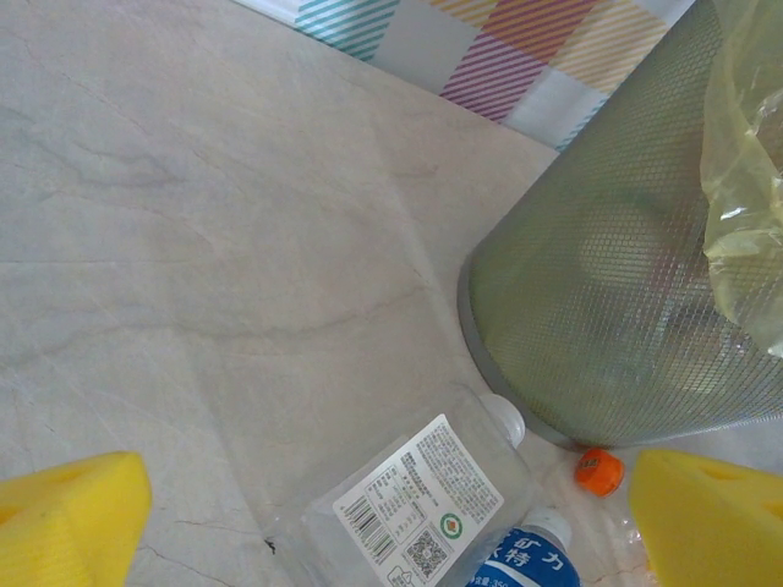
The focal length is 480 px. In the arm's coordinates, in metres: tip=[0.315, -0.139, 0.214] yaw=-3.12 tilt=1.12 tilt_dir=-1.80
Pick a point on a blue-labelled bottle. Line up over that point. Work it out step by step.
Blue-labelled bottle: at (529, 559)
Going straight down, the gripper lands at: (208, 566)
Gap right in the image ≈ 0.155 m
Gap up in the image ≈ 0.004 m
Image right, in the arm's axes = (cos(yaw), sin(yaw)) = (cos(-3.12), sin(-3.12)) = (-1.000, -0.022)
Image up, in the arm's axes = (-sin(yaw), cos(yaw)) = (0.022, -1.000)
Move = gap right · image right + gap up · image up = 0.155 · (-1.000, -0.022) + 0.004 · (0.022, -1.000) = (-0.155, -0.007) m
Goal = tip + move = (0.315, -0.139) + (-0.155, -0.007) = (0.160, -0.146) m
Distance to move = √((-0.155)² + (-0.007)²) = 0.155 m
Lined up before moving (within 0.02 m)? 0.155 ≥ 0.02, so no
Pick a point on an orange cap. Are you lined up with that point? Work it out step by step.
Orange cap: at (600, 473)
Going straight down, the gripper lands at: (208, 566)
Gap right in the image ≈ 0.252 m
Gap up in the image ≈ 0.064 m
Image right, in the arm's axes = (cos(yaw), sin(yaw)) = (cos(-3.12), sin(-3.12)) = (-1.000, -0.022)
Image up, in the arm's axes = (-sin(yaw), cos(yaw)) = (0.022, -1.000)
Move = gap right · image right + gap up · image up = 0.252 · (-1.000, -0.022) + 0.064 · (0.022, -1.000) = (-0.251, -0.070) m
Goal = tip + move = (0.315, -0.139) + (-0.251, -0.070) = (0.064, -0.209) m
Distance to move = √((-0.251)² + (-0.070)²) = 0.261 m
Lined up (within 0.02 m)? 0.261 ≥ 0.02, so no
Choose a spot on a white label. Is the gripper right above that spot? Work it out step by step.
White label: at (414, 514)
Going straight down, the gripper lands at: (208, 566)
Gap right in the image ≈ 0.087 m
Gap up in the image ≈ 0.022 m
Image right, in the arm's axes = (cos(yaw), sin(yaw)) = (cos(-3.12), sin(-3.12)) = (-1.000, -0.022)
Image up, in the arm's axes = (-sin(yaw), cos(yaw)) = (0.022, -1.000)
Move = gap right · image right + gap up · image up = 0.087 · (-1.000, -0.022) + 0.022 · (0.022, -1.000) = (-0.087, -0.024) m
Goal = tip + move = (0.315, -0.139) + (-0.087, -0.024) = (0.228, -0.163) m
Distance to move = √((-0.087)² + (-0.024)²) = 0.090 m
Lined up (within 0.02 m)? 0.090 ≥ 0.02, so no
